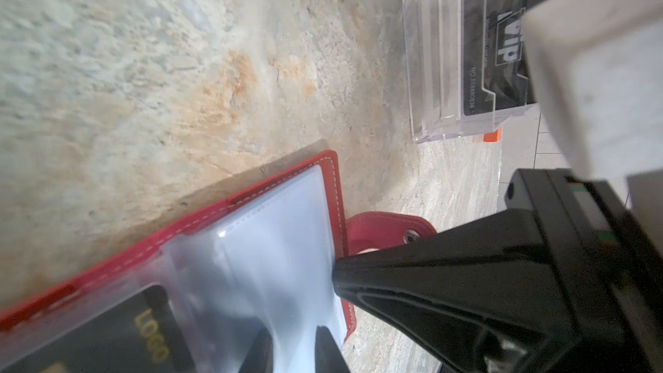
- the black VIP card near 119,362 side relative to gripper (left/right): Left
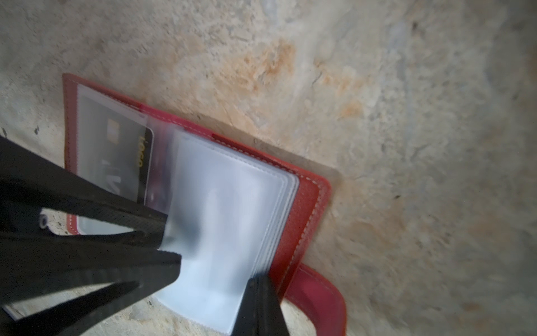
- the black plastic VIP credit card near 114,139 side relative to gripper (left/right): Left
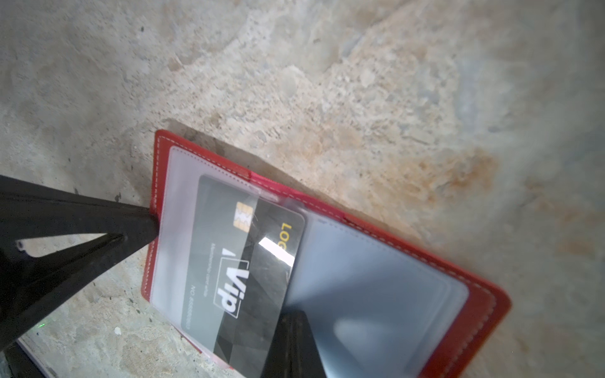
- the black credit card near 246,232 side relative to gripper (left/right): Left
